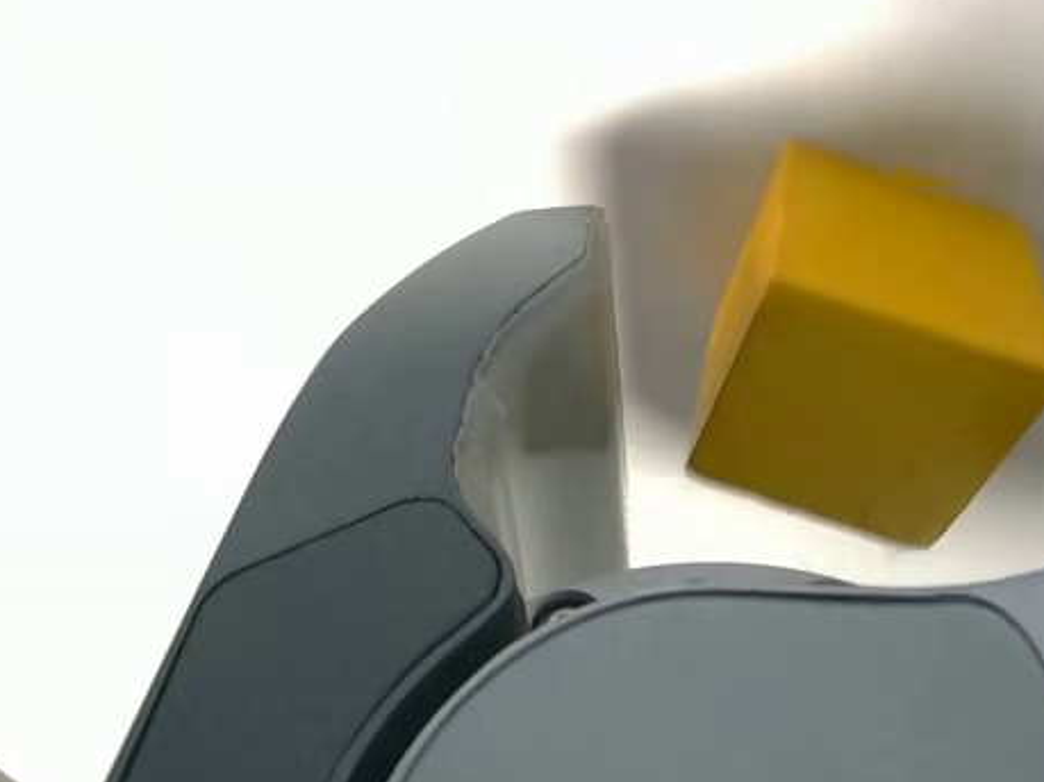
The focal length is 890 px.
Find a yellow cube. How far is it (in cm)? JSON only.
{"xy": [885, 353], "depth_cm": 11.7}
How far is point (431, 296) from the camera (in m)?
0.098
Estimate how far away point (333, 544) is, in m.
0.072
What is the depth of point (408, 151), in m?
0.164
